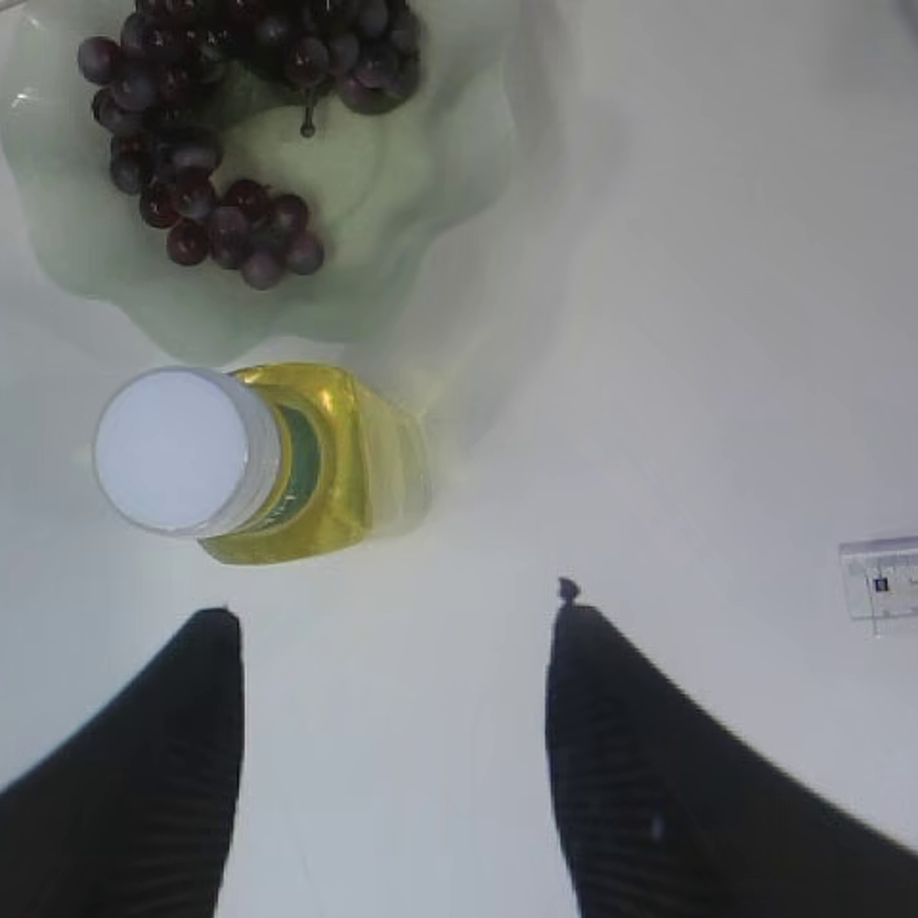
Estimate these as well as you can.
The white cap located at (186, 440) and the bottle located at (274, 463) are 2.3 centimetres apart.
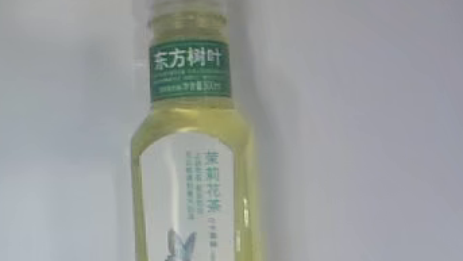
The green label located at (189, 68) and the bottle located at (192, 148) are 4.1 centimetres apart.
